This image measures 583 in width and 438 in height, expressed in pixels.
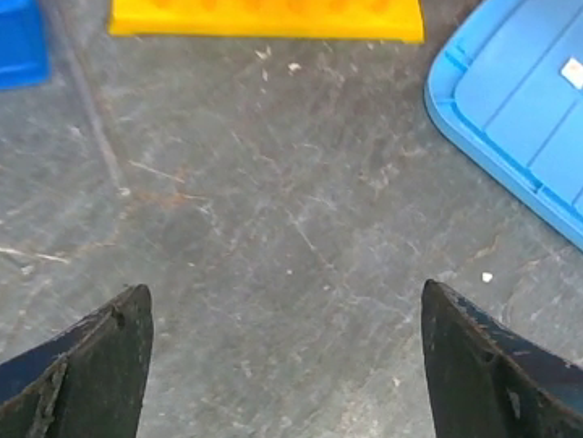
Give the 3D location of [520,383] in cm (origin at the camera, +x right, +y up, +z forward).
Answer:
(3.2, -2.3, 8.8)

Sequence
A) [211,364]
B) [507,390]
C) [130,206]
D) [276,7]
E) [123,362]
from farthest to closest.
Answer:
[276,7], [130,206], [211,364], [123,362], [507,390]

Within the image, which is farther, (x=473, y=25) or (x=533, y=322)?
(x=473, y=25)

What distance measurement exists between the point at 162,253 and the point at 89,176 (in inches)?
2.81

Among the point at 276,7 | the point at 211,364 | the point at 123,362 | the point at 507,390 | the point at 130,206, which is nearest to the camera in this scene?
the point at 507,390

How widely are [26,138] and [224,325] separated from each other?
0.586ft

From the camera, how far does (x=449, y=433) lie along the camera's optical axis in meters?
0.12

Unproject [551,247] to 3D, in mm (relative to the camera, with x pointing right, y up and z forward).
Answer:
(184, -20, 448)

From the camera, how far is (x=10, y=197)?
1.313 feet

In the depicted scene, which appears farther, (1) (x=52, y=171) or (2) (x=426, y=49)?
(2) (x=426, y=49)

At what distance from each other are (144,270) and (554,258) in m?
0.28

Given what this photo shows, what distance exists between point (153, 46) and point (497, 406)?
41.2cm

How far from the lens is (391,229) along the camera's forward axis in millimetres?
433

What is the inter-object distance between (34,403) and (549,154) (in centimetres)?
44.9

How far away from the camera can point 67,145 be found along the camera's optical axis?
1.372 feet

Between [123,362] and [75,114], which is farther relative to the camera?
[75,114]

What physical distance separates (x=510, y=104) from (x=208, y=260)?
0.25m

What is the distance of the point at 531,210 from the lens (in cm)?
45.6

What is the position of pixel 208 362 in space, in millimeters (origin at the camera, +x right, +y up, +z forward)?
(-50, -87, 384)

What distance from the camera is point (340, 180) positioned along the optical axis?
44.0 cm

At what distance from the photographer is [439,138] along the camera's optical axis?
18.32 inches

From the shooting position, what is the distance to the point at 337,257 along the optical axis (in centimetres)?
42.1

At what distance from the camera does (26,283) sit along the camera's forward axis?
0.38 metres
